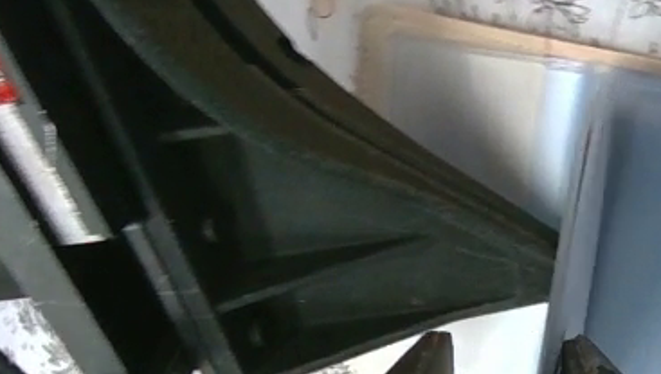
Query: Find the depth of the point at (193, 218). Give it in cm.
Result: Close to 16.7 centimeters.
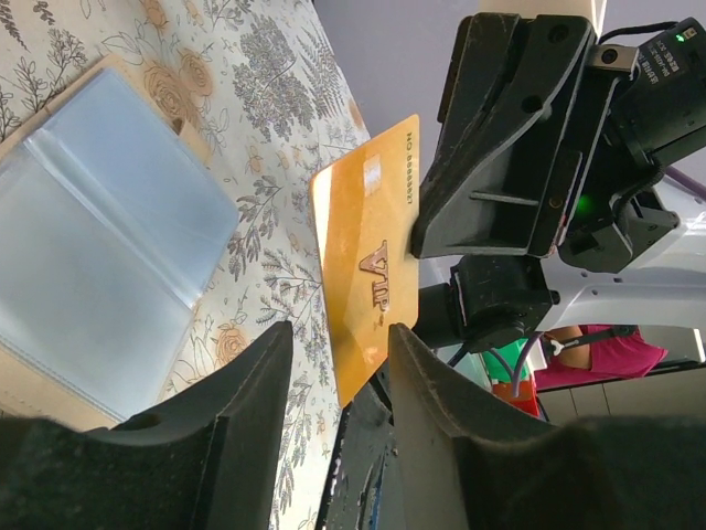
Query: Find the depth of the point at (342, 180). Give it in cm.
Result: Close to 12.3 centimeters.
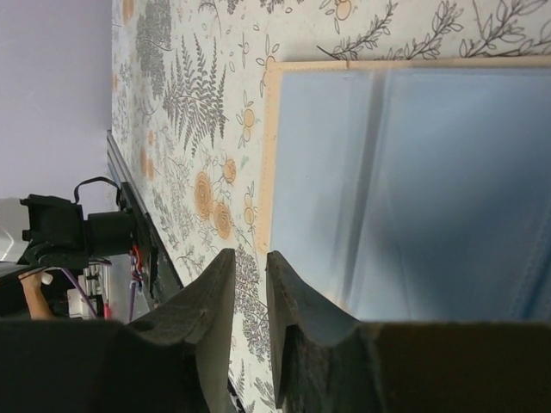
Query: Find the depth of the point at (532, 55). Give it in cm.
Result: Close to 10.1 centimeters.
